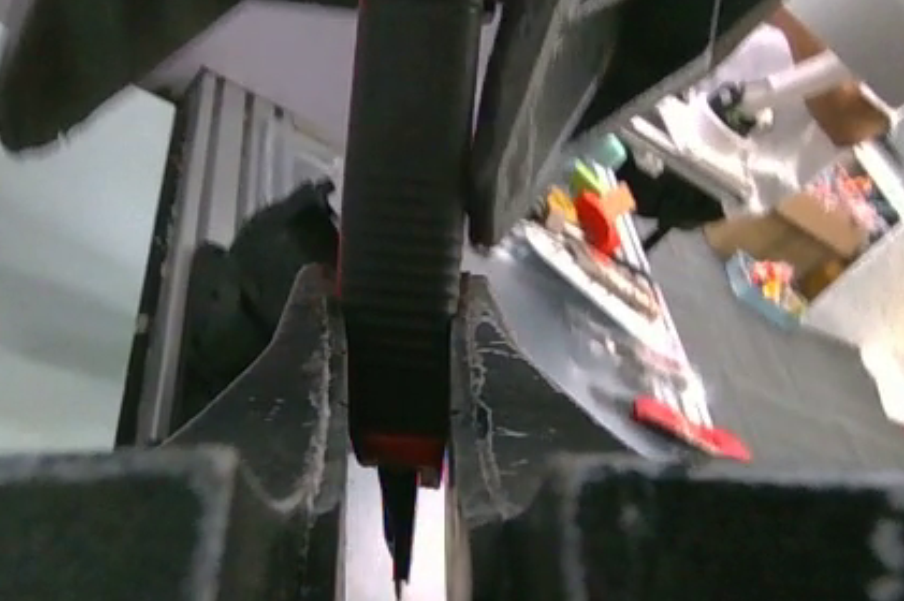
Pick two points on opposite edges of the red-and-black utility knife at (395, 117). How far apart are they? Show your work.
Physical span ≈ 1.6 cm
Edges: (351, 113), (471, 124)
Span in pixels = sqrt((471 - 351)^2 + (124 - 113)^2) = 121 px
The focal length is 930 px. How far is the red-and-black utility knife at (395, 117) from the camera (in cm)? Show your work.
Distance from the camera = focal length * physical span / span in pixels = 930 * 1.6 / 121 = 12.3 cm
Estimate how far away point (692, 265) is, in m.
3.62
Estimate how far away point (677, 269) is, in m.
3.50
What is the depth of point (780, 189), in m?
1.77
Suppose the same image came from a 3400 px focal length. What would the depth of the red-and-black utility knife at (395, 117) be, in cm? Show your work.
Distance from the camera = focal length * physical span / span in pixels = 3400 * 1.6 / 121 = 45.0 cm
